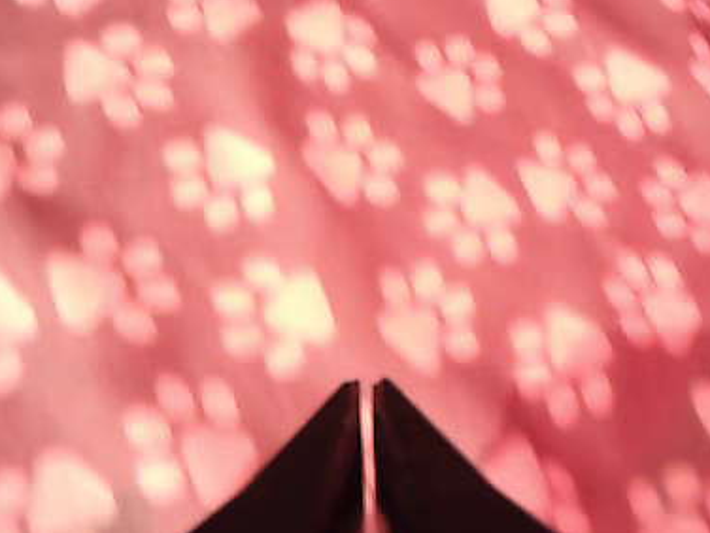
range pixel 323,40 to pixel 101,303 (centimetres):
11.4
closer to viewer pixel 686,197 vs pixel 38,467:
pixel 38,467
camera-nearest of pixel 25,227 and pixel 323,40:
pixel 25,227
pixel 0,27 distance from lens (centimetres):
24.6
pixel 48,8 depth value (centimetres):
25.2
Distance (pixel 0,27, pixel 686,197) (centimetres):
22.4
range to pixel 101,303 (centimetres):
22.1
